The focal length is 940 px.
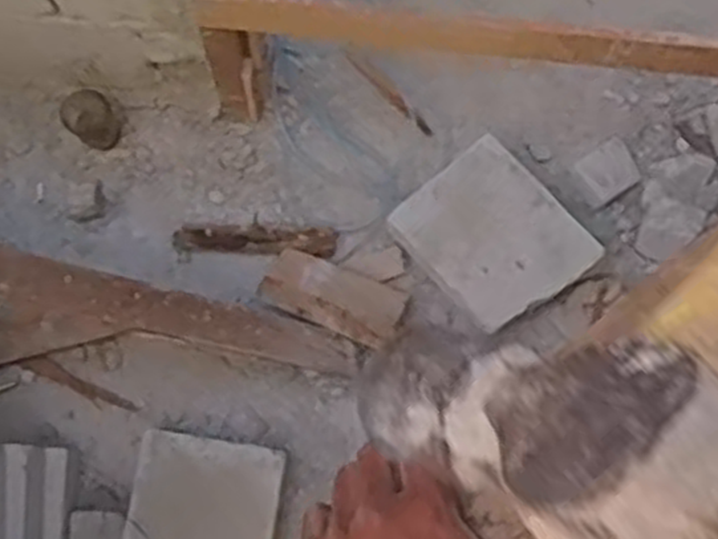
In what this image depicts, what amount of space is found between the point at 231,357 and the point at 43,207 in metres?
0.384

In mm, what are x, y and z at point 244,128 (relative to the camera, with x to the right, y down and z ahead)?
(-177, -218, 1454)

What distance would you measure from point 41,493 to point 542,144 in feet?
2.946

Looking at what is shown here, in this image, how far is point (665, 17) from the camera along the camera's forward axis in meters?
1.535

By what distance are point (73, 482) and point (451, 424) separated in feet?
4.117

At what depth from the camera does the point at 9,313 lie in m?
1.376

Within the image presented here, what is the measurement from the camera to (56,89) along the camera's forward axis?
147.5 centimetres

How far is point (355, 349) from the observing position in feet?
4.401

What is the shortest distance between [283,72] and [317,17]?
0.336 meters

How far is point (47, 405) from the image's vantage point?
4.505ft

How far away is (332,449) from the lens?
53.25 inches

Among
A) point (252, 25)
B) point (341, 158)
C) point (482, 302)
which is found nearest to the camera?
point (252, 25)

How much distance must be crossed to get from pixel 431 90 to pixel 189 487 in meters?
0.700

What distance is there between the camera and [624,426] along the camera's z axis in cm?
13.7

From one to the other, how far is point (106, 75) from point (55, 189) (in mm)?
198

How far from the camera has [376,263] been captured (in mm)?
1422

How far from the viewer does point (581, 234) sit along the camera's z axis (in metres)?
1.357

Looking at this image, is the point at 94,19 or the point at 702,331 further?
the point at 94,19

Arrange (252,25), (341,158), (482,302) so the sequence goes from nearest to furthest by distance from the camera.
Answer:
(252,25)
(482,302)
(341,158)

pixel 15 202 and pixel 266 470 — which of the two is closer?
pixel 266 470

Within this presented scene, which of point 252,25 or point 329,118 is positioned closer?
point 252,25

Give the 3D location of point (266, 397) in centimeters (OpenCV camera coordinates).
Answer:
(-13.6, 18.8, 136.5)

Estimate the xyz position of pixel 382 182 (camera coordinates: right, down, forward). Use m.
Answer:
(0.037, -0.134, 1.453)
